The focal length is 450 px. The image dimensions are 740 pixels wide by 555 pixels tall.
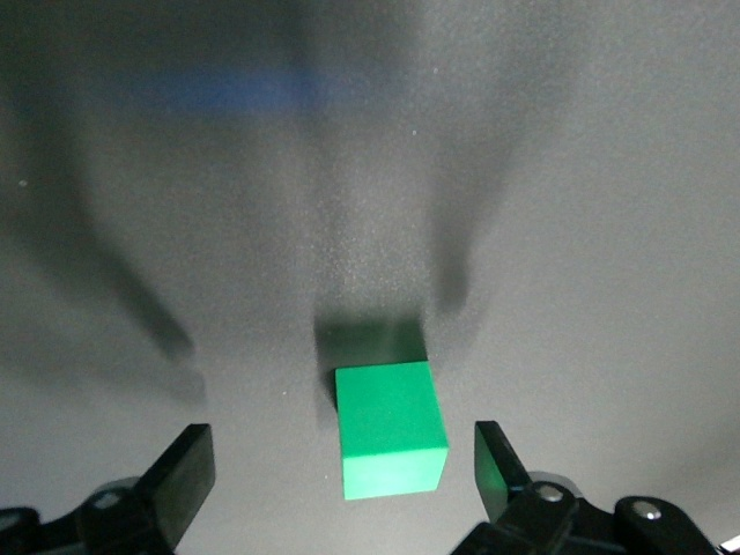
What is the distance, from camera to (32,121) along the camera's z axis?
0.090 metres

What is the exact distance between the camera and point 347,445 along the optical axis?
144 millimetres

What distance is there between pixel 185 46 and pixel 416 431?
0.405 ft

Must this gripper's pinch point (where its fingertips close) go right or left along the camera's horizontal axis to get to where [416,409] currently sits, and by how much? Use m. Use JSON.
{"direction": "right", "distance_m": 0.025}

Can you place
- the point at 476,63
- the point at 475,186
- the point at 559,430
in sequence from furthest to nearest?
1. the point at 559,430
2. the point at 475,186
3. the point at 476,63

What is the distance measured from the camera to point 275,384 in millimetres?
164

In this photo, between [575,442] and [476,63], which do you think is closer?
[476,63]

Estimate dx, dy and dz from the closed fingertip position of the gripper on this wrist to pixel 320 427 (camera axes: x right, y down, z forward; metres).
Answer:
(-0.012, -0.001, 0.025)

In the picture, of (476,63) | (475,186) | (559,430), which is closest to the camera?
(476,63)

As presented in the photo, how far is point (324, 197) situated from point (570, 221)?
2.72 inches

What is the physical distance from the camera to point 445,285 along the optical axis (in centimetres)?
13.7

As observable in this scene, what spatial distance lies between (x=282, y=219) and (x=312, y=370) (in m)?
0.067

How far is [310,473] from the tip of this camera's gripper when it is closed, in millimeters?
67

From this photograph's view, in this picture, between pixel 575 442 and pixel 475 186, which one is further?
pixel 575 442

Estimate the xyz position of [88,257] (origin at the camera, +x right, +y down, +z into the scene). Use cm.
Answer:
(-7.3, -0.6, 11.4)

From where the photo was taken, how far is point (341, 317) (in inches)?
5.60

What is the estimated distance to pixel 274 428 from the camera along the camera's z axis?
0.185m

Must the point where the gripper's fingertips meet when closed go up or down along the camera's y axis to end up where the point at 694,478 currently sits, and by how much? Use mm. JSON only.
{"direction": "down", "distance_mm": 68}

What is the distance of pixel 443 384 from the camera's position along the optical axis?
177 millimetres

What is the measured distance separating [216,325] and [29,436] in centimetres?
9.7

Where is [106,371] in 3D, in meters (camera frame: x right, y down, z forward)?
(-0.088, 0.029, 0.147)

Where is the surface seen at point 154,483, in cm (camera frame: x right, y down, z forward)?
(-5.7, 5.2, 11.6)

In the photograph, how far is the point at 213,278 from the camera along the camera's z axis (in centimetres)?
12.4

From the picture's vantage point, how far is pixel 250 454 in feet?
0.652

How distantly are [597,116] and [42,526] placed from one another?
0.161 meters

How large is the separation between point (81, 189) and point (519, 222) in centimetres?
10.9

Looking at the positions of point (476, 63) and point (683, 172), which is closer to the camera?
point (476, 63)
